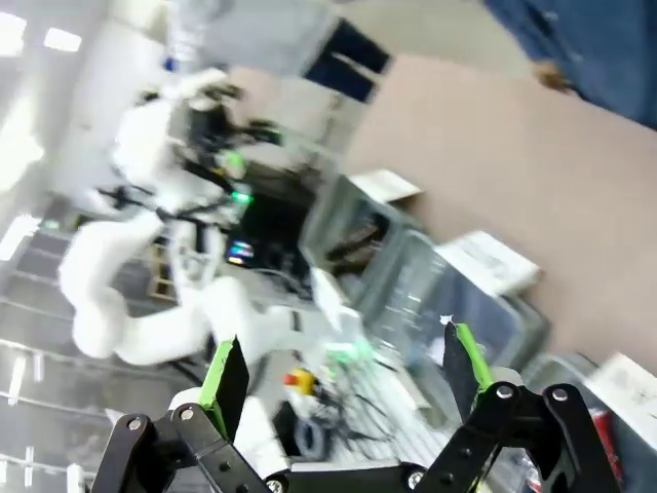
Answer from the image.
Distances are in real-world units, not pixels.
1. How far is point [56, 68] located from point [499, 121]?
A straight line from point [56, 68] to point [499, 121] would be 4.448 m long.
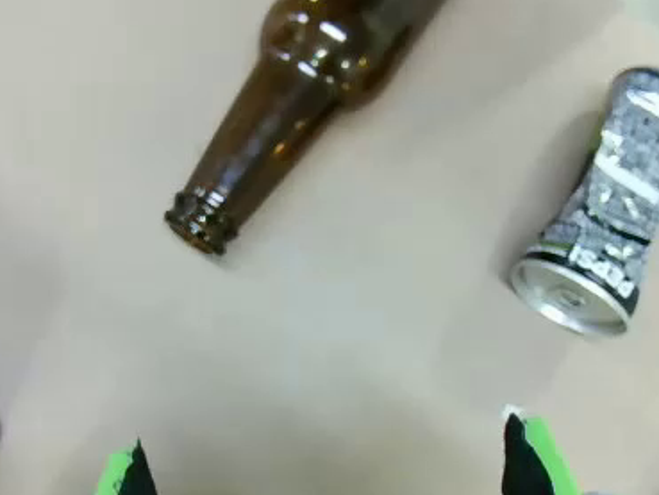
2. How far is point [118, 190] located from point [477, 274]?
A straight line from point [118, 190] to point [477, 274] would be 0.150 m long.
